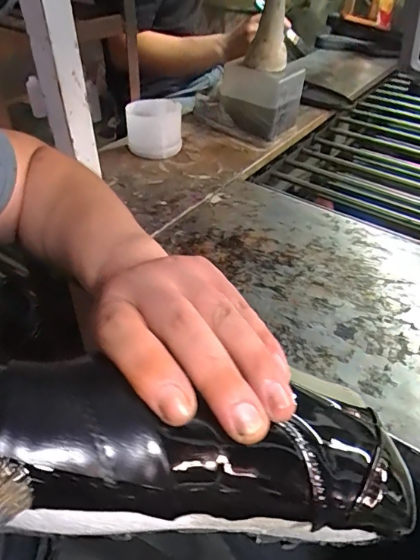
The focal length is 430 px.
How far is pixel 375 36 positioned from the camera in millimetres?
1443

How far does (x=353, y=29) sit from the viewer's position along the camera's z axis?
1.58m

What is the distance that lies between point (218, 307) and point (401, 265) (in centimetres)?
39.8

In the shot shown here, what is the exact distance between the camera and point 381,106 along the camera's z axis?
1121mm

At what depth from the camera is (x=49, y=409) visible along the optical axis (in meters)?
0.15

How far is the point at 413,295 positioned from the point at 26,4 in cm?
53.4

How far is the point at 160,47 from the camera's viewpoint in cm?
117.0

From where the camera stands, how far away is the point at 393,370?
402mm

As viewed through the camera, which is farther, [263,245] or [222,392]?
[263,245]

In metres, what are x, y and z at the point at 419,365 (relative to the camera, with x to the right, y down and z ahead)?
(0.203, 0.083, 0.409)

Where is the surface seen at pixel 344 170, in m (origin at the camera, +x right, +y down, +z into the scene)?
(0.274, -0.223, 0.875)

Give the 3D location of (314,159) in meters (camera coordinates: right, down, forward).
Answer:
(0.215, -0.248, 0.888)

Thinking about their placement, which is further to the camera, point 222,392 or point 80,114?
point 80,114

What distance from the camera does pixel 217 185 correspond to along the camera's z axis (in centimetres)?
67.1

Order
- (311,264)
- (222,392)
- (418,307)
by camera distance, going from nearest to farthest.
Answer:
(222,392) → (418,307) → (311,264)

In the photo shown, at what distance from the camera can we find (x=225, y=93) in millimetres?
819

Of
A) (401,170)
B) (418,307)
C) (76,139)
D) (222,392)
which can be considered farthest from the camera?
(401,170)

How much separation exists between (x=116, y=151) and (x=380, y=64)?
103.4cm

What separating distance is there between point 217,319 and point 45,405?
80mm

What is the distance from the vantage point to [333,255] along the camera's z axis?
539 mm

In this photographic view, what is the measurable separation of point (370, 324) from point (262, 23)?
1.820ft

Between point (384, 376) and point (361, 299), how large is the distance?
105 mm
